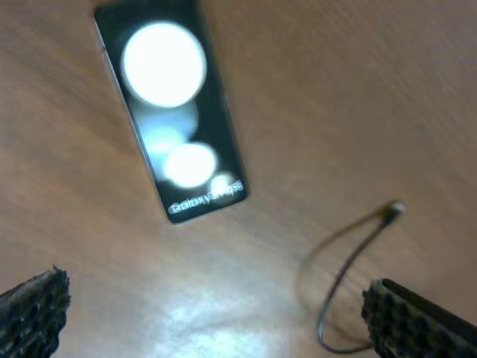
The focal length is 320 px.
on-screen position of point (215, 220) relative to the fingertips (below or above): Above.
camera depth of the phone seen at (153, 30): 22 cm.
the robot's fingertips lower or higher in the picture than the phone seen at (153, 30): Lower.
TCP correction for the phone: 5 cm left, 7 cm up.
